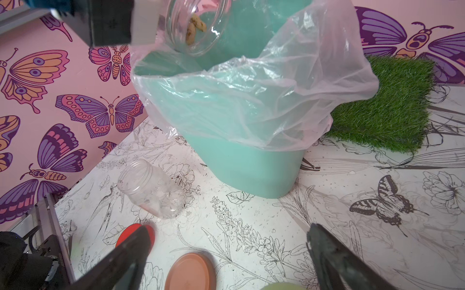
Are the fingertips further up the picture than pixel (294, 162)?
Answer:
No.
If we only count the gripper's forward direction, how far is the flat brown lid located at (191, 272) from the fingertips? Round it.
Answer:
9 centimeters forward.
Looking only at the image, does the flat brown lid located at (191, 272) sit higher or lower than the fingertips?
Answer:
In the image, the flat brown lid located at (191, 272) appears lower than the fingertips.
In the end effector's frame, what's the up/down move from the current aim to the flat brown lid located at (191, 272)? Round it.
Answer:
Move 21 centimeters down.
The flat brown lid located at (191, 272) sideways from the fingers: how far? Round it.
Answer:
I'd say 6 centimeters to the left.
